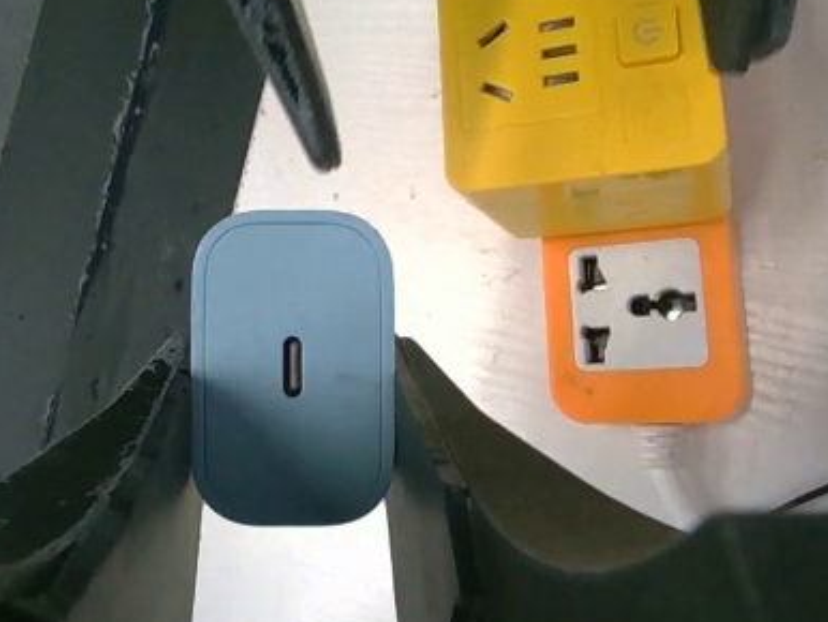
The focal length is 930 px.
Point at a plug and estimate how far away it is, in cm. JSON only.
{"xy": [642, 284], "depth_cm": 24.3}
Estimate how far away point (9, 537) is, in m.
0.07
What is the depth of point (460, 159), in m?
0.21
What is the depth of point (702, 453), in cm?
25.7
